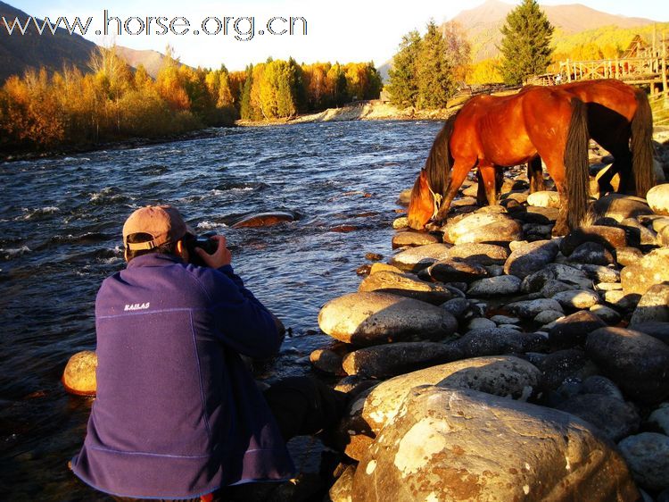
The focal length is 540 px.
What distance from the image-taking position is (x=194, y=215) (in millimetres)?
13531

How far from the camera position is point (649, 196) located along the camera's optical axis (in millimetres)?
8438

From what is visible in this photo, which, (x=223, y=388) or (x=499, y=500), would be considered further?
(x=223, y=388)

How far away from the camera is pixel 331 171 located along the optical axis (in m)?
20.5

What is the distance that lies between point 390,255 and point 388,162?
45.6 ft

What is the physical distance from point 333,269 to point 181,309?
5.91 m

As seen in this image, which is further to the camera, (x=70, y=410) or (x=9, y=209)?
(x=9, y=209)

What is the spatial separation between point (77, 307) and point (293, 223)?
5460 millimetres

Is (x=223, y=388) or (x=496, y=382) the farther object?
(x=496, y=382)

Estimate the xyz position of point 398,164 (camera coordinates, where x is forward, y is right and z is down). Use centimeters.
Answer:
(2097, 247, -334)

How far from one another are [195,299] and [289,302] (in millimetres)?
4578

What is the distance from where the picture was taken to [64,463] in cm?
381

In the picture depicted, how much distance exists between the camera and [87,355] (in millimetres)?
4922

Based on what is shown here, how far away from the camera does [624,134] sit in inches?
361

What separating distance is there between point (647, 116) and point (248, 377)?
28.5ft

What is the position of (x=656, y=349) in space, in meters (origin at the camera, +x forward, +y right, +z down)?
(3.65, 2.18, 0.66)

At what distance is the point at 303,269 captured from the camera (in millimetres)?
8391

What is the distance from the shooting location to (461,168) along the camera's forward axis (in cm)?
1017

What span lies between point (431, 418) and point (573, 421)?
26.6 inches

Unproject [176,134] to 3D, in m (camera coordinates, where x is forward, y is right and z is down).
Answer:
(57.44, -16.81, -12.36)

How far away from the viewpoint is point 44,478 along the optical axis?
12.0ft

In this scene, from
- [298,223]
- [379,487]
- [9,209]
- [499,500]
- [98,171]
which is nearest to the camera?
[499,500]

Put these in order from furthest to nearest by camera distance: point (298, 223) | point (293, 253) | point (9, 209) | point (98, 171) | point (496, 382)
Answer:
point (98, 171) → point (9, 209) → point (298, 223) → point (293, 253) → point (496, 382)
